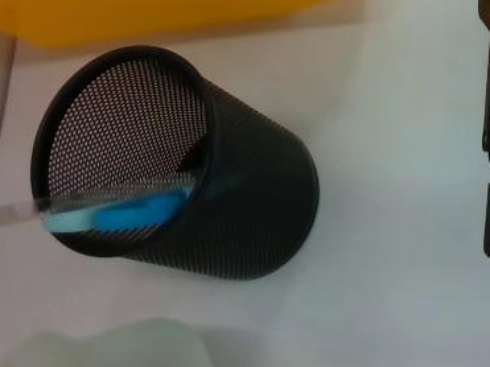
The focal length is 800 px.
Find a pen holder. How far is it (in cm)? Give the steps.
Position in the image: (138, 115)
Edges: (36, 137), (318, 184)
Size in the image = √((318 − 36)² + (184 − 137)²) = 286 px
True size ≈ 12.7 cm
Distance = focal length × true size / size in the image = 800 × 12.7 / 286 = 35.5 cm
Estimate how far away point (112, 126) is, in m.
0.35
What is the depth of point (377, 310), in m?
0.36
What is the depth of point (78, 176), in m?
0.34
